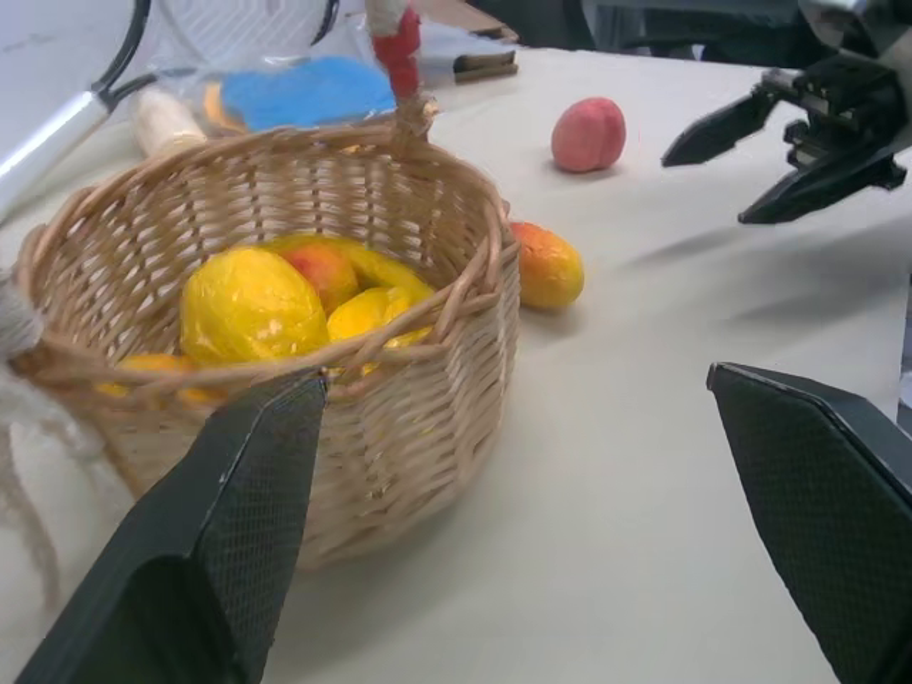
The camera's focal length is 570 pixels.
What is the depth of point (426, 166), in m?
0.285
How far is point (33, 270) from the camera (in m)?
0.208
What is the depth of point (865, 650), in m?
0.065
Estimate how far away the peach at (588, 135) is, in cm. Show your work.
Real size ≈ 5.9 cm
Edge pixels: (588, 99), (588, 171)
Size in pixels = 171 - 99 = 72 px
Depth = focal length · real size / size in pixels = 570 · 5.9 / 72 = 46.7 cm
